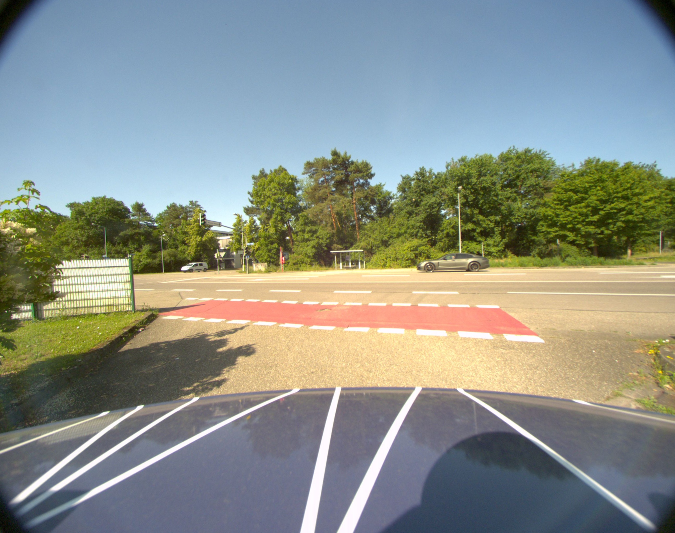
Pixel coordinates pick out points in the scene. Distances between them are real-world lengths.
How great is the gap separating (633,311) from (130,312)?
12.5m

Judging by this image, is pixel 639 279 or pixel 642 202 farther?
pixel 642 202

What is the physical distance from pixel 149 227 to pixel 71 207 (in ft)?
59.5

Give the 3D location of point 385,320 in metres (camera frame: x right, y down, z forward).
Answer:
(1.14, 1.23, 5.73)

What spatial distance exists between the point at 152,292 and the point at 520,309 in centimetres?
1602

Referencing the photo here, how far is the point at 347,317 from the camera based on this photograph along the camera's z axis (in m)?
6.20

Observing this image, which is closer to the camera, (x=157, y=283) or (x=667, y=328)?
(x=667, y=328)

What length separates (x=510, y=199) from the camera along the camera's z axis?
3278 centimetres

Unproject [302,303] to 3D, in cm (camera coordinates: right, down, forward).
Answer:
(-123, 118, 812)

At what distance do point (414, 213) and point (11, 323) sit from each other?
38.2 metres

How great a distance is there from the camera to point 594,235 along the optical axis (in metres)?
21.1

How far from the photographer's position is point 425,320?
5571 millimetres

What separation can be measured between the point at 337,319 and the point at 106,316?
6047 millimetres

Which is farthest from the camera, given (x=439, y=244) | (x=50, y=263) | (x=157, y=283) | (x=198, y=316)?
(x=439, y=244)

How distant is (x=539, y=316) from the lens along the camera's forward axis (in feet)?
17.9

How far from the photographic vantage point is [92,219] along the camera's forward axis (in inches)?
1777

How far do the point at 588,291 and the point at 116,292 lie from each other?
14.2m

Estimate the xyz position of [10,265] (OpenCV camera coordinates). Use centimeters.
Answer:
(-330, -4, 238)

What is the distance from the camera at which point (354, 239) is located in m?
40.6

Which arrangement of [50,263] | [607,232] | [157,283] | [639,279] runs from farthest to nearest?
[607,232]
[157,283]
[639,279]
[50,263]

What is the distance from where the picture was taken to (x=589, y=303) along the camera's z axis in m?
6.38

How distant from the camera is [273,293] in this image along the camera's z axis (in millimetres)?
10238

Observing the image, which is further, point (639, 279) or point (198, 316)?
point (639, 279)
